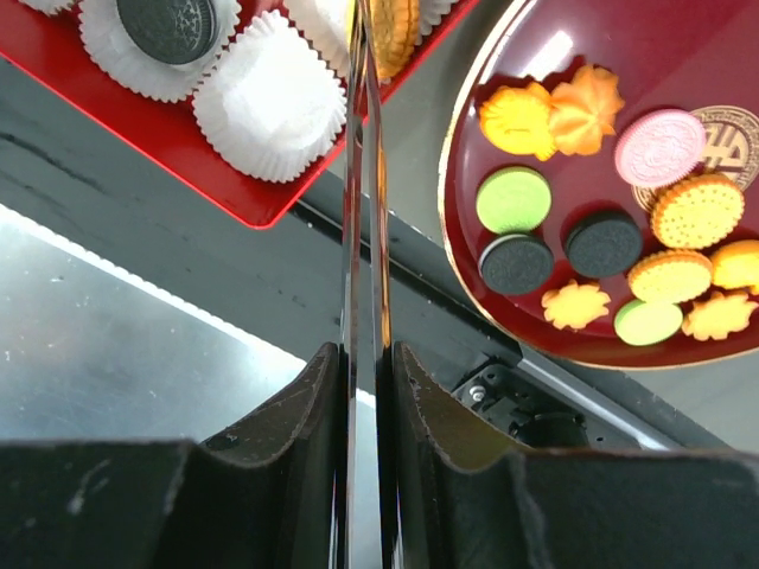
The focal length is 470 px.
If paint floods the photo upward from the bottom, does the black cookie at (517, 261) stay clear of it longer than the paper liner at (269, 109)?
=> no
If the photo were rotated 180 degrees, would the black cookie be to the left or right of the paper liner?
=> left
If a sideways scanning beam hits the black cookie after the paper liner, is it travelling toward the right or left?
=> right
